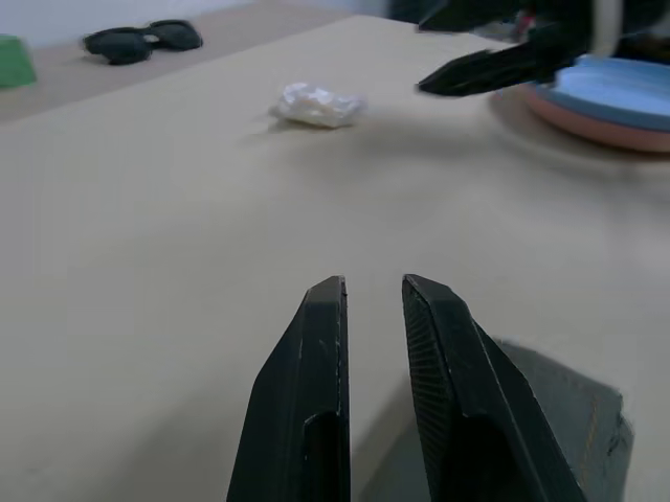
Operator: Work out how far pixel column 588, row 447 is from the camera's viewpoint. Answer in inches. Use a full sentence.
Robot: Pixel column 588, row 447 is at a depth of 5.4 in.
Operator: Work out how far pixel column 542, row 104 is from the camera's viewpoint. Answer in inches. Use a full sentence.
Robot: Pixel column 542, row 104 is at a depth of 13.4 in.
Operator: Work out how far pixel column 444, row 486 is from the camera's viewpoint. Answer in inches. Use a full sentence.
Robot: Pixel column 444, row 486 is at a depth of 2.6 in.
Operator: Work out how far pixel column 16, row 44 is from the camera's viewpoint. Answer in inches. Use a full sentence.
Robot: Pixel column 16, row 44 is at a depth of 15.9 in.
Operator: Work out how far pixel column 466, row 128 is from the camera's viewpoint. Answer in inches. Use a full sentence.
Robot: Pixel column 466, row 128 is at a depth of 13.7 in.
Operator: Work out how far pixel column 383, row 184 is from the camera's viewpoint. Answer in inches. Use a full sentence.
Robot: Pixel column 383, row 184 is at a depth of 10.9 in.
